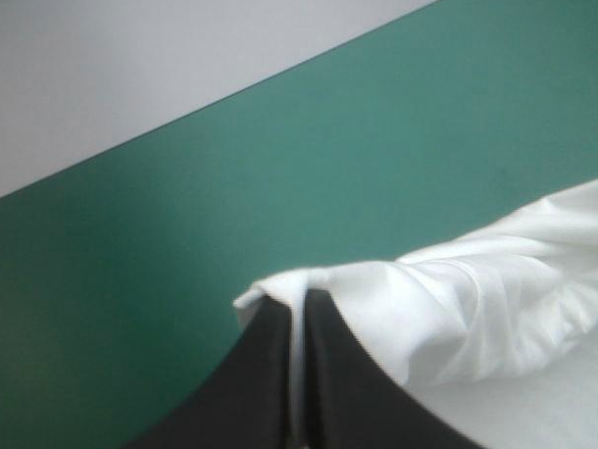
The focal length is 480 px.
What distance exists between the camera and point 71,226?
0.524 m

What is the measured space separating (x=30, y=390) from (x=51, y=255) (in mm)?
133

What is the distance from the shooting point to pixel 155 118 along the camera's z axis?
0.577 m

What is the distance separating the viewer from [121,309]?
1.576ft

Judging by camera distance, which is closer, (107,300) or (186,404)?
(186,404)

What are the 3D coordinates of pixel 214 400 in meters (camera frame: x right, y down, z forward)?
(-0.012, 0.026, 0.073)

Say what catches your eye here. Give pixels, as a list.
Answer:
- T-shirt (476, 310)

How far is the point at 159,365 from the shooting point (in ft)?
1.493

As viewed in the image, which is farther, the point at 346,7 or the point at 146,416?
the point at 346,7

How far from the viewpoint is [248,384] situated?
0.254 ft

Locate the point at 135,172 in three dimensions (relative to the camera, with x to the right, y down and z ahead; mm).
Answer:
(-187, -60, 552)

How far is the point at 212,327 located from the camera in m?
0.467

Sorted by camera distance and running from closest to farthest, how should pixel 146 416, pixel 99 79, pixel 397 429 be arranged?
pixel 397 429, pixel 146 416, pixel 99 79

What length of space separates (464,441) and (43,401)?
47.5 cm

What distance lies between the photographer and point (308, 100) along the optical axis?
0.586 meters

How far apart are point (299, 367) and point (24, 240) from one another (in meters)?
0.499

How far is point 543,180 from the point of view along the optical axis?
51.8cm

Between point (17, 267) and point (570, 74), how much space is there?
659mm
